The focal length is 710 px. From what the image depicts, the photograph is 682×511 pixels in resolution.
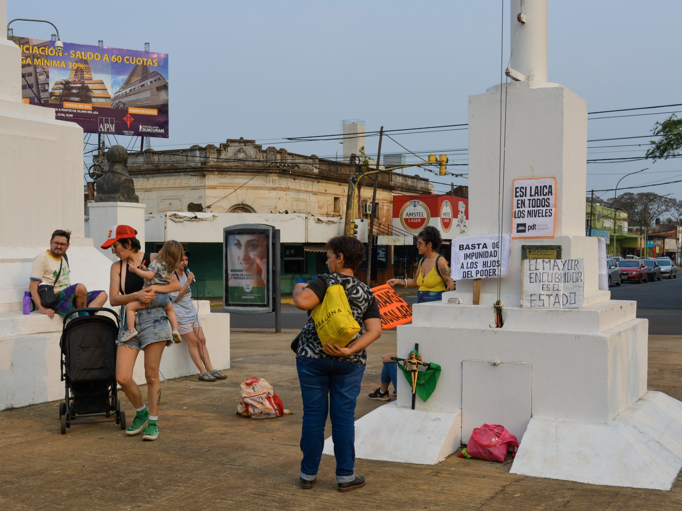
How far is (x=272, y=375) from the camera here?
9.42 meters

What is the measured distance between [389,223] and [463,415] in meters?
35.9

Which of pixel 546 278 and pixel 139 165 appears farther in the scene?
pixel 139 165

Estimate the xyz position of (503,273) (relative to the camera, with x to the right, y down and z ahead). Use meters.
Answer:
(1.34, 0.15, 5.84)

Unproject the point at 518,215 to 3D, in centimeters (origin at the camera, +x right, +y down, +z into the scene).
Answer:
(148, -34, 588)

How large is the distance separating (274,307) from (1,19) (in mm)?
8548

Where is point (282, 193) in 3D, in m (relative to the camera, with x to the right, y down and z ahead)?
(-2.87, -3.05, 34.79)

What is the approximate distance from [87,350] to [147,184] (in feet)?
102

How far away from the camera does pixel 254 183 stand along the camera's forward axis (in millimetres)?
34378

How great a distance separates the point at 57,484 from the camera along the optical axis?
482cm

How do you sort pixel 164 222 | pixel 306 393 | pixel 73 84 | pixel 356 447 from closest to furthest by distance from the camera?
pixel 306 393 → pixel 356 447 → pixel 164 222 → pixel 73 84

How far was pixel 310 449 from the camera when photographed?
15.2 feet

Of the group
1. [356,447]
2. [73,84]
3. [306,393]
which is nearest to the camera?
[306,393]

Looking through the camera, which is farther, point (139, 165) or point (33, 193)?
point (139, 165)

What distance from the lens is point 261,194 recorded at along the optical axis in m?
34.3

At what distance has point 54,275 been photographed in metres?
7.69

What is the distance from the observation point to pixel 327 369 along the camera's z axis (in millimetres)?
4577

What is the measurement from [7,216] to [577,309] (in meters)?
6.91

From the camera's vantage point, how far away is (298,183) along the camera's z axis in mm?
35615

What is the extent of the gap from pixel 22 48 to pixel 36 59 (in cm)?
95

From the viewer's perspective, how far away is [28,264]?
868cm

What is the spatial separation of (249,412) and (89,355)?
1.59 m
